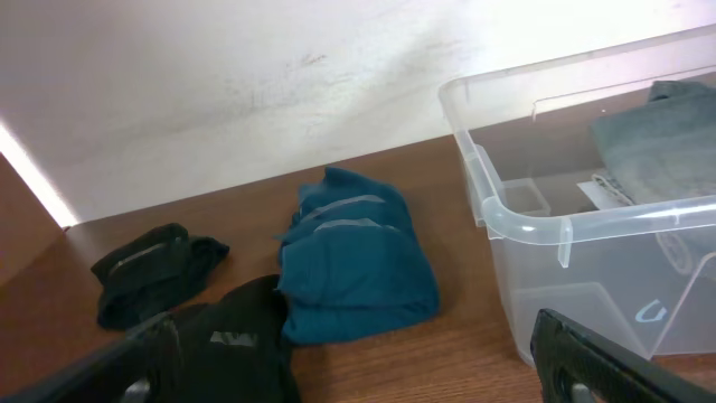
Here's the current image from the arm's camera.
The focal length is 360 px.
From the tips of the fingers, how far is it to the blue cloth located at 359,286? Reply in plain English. Answer: Around 0.184 m, I'd say.
How far past the fingertips, in the pointing direction, is the container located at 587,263? Reply in plain English. Answer: About 0.072 m along the axis.
Tell me the gap between the fingertips and the garment located at 152,273. Reply in plain English. Answer: 0.372 m, roughly.
What's the horizontal offset of the container from the tool tip in this view? Reply in plain English. Answer: Something like 0.110 m to the right.
